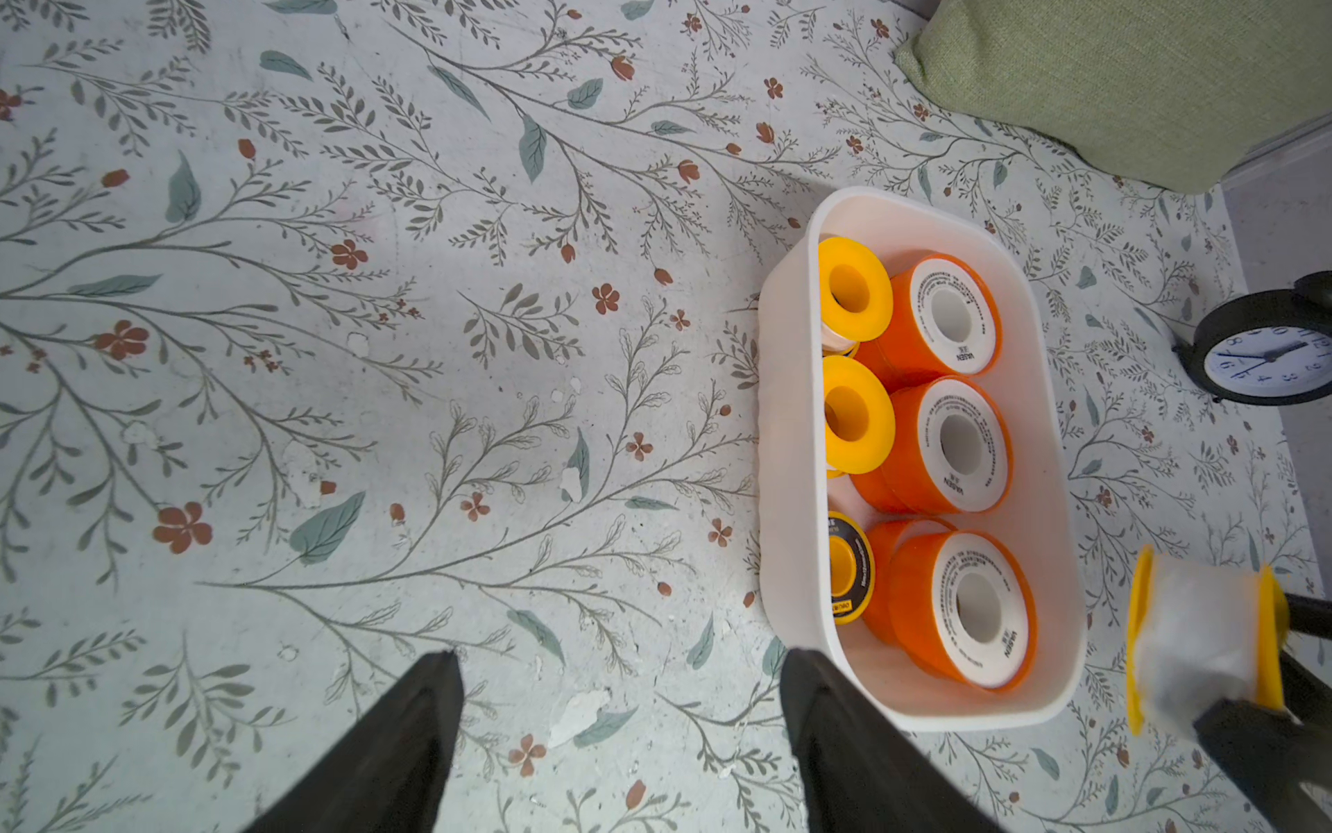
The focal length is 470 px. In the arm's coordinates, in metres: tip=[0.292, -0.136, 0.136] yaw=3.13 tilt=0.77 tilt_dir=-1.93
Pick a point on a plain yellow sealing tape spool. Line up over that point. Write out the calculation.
Plain yellow sealing tape spool: at (857, 421)
Spot straight below the gripper: (545, 596)
Offset right in the image ≈ 0.160 m
Offset up in the image ≈ 0.082 m
Image right, in the arm's axes = (cos(yaw), sin(yaw)) = (cos(3.13), sin(3.13)) = (-1.000, 0.012)
Image up, in the arm's axes = (-sin(yaw), cos(yaw)) = (-0.012, -1.000)
Move = offset right · image right + offset up · image up = 0.160 · (-1.000, 0.012) + 0.082 · (-0.012, -1.000) = (-0.161, -0.080) m
Goal = tip + move = (0.292, -0.136) + (-0.161, -0.080) = (0.131, -0.216) m
Length of the move = √((-0.161)² + (-0.080)²) = 0.180 m
Lined up before moving (within 0.02 m)? 0.180 ≥ 0.02, so no
